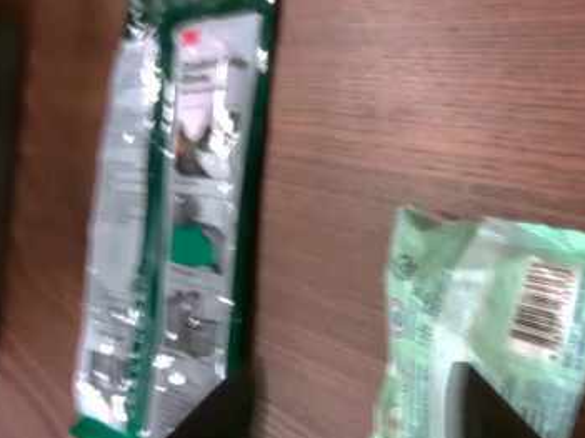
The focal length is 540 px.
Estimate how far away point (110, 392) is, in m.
0.318
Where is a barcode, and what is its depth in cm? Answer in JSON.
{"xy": [552, 282], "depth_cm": 14.7}
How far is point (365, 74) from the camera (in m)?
0.238
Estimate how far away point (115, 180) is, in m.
0.327
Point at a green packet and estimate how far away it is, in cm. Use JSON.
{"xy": [507, 288], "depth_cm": 15.3}
